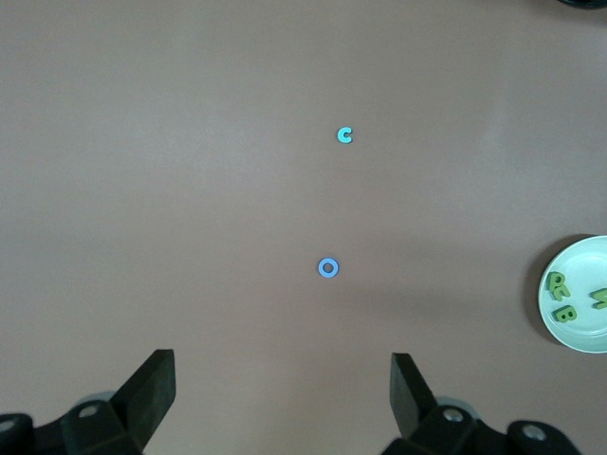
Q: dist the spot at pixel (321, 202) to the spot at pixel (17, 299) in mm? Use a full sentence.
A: A straight line from the spot at pixel (321, 202) to the spot at pixel (17, 299) would be 567 mm long.
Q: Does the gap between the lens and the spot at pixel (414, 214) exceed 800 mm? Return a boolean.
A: False
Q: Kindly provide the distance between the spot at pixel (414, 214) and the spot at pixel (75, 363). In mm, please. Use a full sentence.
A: The spot at pixel (414, 214) and the spot at pixel (75, 363) are 659 mm apart.
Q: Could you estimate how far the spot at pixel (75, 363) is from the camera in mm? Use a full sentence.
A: The camera is separated from the spot at pixel (75, 363) by 659 mm.
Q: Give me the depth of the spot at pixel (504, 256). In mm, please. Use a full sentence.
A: The spot at pixel (504, 256) has a depth from the camera of 621 mm.
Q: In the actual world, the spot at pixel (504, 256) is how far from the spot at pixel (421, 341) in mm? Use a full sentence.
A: The segment joining the spot at pixel (504, 256) and the spot at pixel (421, 341) has a length of 203 mm.
